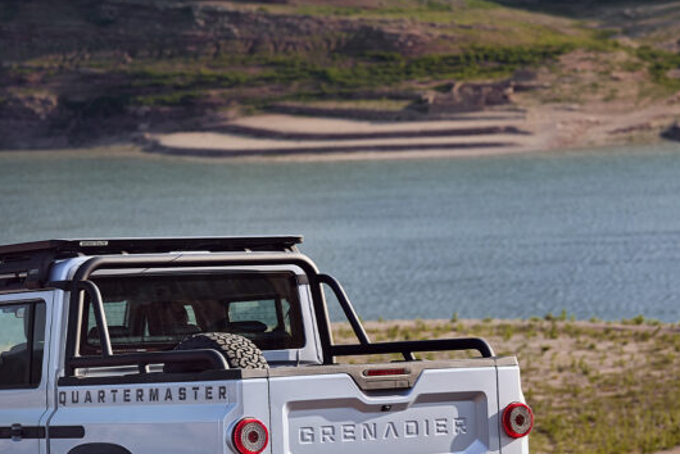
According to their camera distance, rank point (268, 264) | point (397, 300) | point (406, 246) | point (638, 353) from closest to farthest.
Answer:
1. point (268, 264)
2. point (638, 353)
3. point (397, 300)
4. point (406, 246)

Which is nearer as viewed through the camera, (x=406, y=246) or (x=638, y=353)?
(x=638, y=353)

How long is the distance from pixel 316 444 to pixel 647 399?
18.5 metres

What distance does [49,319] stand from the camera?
9.60m

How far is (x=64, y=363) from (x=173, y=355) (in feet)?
3.48

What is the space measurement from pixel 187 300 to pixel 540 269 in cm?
5124

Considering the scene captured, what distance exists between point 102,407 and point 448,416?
1.92m

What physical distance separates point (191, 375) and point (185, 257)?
1.65 meters

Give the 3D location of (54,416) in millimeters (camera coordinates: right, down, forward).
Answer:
(-1610, 1067, 9393)

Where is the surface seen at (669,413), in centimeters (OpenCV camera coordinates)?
(495, 280, 2505)

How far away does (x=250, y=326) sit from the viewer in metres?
10.5

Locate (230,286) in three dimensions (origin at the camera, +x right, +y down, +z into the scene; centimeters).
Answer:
(-68, 37, 1044)

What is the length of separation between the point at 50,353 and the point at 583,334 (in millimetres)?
26228

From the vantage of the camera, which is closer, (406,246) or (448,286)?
(448,286)

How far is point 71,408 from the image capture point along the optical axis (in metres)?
9.31

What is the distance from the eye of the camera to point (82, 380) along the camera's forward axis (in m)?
9.34

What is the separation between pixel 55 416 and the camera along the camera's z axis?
30.8 feet

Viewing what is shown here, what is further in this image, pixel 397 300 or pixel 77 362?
pixel 397 300

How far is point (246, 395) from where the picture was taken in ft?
27.7

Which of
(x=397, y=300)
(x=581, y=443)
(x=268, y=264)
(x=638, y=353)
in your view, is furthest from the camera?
(x=397, y=300)

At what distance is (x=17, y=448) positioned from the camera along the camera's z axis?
9.70 m

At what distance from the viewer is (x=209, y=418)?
8.45 m

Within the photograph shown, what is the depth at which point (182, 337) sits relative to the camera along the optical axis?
401 inches
